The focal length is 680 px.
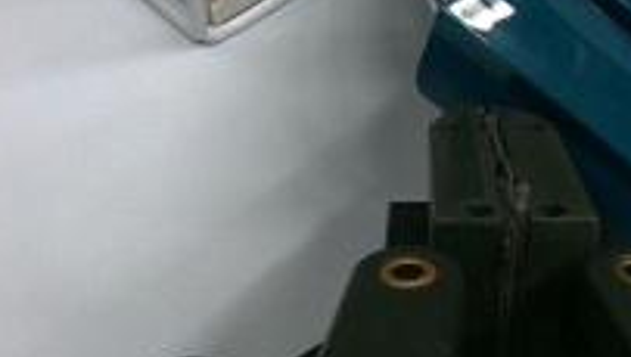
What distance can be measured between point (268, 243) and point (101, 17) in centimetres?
8.2

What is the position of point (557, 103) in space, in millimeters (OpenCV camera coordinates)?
(30, -9, 81)

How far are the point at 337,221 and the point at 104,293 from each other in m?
0.051

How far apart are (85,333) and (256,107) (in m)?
0.064

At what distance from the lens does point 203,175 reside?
165 millimetres

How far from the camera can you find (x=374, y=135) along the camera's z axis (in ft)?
0.554

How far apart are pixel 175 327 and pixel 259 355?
0.060 feet

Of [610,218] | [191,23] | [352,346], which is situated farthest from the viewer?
[191,23]

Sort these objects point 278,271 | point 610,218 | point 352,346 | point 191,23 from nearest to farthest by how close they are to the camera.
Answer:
point 352,346 < point 610,218 < point 278,271 < point 191,23

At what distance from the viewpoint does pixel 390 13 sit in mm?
189

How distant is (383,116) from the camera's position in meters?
0.172

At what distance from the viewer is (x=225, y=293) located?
15.0cm

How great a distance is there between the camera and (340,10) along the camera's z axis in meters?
0.190

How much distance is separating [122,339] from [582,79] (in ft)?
0.348

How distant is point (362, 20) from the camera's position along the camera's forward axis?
7.42 inches

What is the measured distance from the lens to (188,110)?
0.174 meters

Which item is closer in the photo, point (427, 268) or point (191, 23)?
point (427, 268)

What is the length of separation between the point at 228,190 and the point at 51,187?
0.039 meters

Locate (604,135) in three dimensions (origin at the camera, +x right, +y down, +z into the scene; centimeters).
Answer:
(3.5, -0.5, 7.8)

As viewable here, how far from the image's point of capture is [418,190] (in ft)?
0.530

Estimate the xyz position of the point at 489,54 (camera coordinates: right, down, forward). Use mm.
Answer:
(23, -16, 85)

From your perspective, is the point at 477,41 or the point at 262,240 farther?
the point at 262,240

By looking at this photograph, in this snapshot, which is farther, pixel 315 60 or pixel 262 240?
pixel 315 60
